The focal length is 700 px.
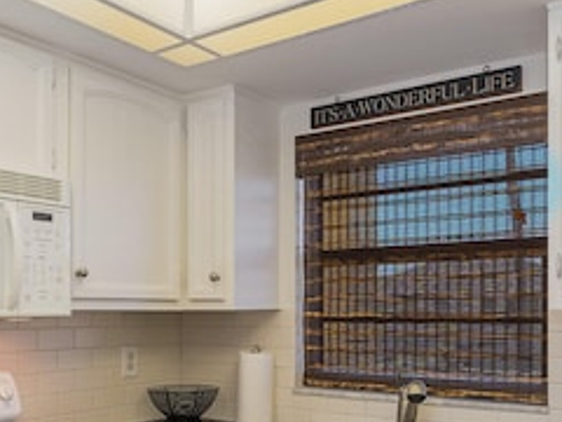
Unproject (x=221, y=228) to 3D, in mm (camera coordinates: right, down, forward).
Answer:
(-219, 74, 2554)

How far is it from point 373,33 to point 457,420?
126 cm

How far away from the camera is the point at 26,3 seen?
193 cm

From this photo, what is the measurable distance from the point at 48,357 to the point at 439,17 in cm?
168

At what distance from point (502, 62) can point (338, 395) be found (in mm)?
1273

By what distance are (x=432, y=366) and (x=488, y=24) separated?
3.64 ft

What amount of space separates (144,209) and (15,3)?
0.79 metres

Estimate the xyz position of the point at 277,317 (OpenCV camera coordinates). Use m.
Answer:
(-0.02, 0.43, 2.75)

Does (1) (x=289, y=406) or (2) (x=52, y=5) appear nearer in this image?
(2) (x=52, y=5)

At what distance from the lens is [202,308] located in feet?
8.32

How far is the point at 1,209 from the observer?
1.95 metres

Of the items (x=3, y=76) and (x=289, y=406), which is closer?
(x=3, y=76)

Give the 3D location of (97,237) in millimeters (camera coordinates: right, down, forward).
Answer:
(-597, 96, 2270)

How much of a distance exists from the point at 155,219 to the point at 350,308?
31.0 inches

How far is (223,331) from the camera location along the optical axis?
2848 mm

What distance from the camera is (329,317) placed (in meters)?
2.65

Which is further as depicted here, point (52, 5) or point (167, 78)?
point (167, 78)

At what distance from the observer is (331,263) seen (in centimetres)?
269

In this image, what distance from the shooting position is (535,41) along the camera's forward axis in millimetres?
2189

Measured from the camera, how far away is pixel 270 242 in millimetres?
2713

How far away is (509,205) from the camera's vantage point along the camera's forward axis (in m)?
2.31
